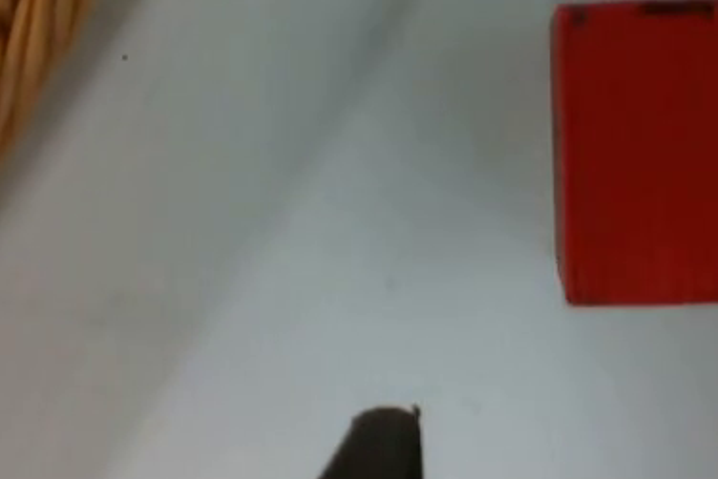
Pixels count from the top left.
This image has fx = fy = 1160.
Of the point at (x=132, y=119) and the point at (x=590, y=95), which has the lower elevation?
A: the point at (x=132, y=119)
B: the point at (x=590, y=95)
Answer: A
